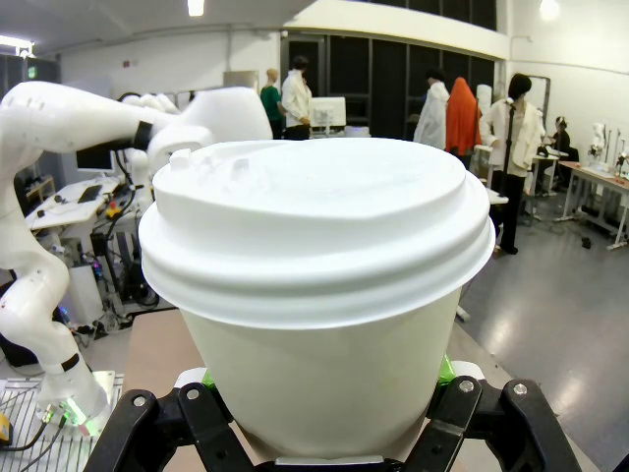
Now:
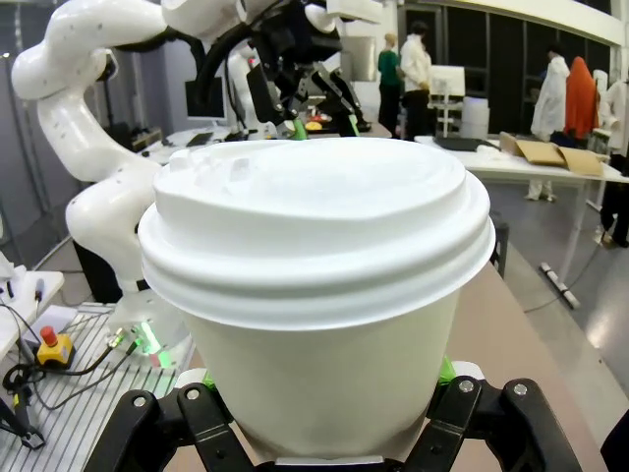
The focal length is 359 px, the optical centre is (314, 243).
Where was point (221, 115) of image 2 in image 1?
[109, 167]
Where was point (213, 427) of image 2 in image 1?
on the gripper
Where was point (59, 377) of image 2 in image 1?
[4, 453]
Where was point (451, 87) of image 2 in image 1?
[332, 117]
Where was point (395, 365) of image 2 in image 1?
on the gripper
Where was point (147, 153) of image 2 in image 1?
[42, 213]
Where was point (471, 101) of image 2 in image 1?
[352, 130]
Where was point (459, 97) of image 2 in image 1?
[340, 127]
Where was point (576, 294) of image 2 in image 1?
[465, 307]
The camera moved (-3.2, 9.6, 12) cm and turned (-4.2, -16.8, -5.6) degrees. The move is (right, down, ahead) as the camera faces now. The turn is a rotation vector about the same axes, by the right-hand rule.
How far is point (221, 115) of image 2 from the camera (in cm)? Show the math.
Same point in image 1: (109, 167)
Lens distortion: too large to triangulate
Depth ≈ 279.0 cm
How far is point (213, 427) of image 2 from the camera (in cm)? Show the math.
Same point in image 1: it moves with the camera, so can't triangulate
Depth ≈ 8.5 cm
